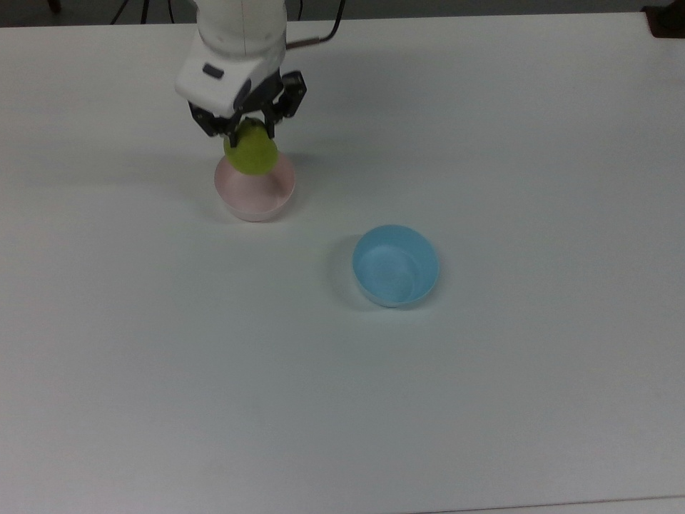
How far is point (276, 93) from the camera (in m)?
0.744
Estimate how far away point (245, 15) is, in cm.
55.8
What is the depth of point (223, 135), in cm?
80.1
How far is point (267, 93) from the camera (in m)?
0.698
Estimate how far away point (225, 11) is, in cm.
55.5
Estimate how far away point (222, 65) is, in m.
0.617
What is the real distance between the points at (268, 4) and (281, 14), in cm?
4.4
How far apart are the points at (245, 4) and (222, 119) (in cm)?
25.0
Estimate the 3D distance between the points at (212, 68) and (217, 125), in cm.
16.4
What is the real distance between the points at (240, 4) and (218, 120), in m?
0.248
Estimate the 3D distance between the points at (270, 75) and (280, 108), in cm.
12.1
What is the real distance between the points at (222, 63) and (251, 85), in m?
0.036
